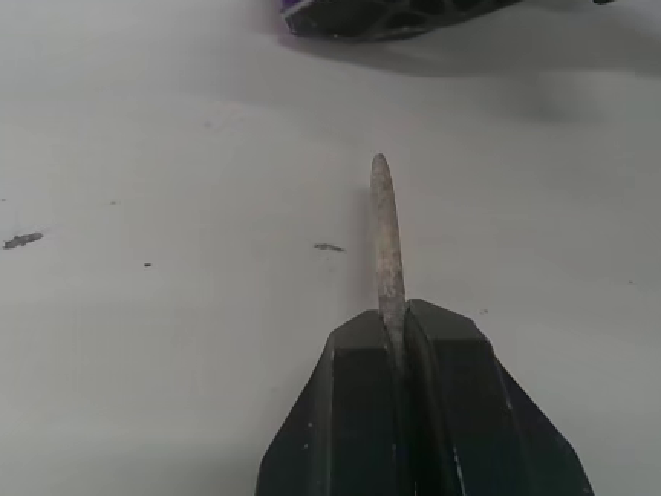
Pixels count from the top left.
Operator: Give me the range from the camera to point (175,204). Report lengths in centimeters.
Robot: 12.6
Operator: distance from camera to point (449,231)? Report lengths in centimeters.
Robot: 12.6
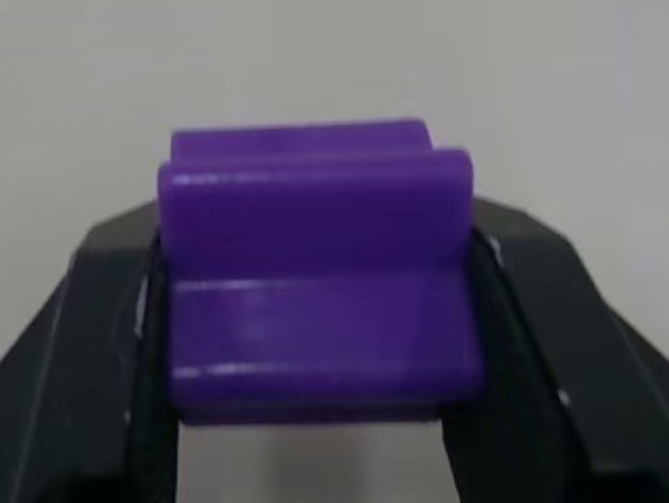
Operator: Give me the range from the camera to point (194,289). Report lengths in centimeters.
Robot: 7.9
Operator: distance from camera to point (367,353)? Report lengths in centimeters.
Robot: 7.5
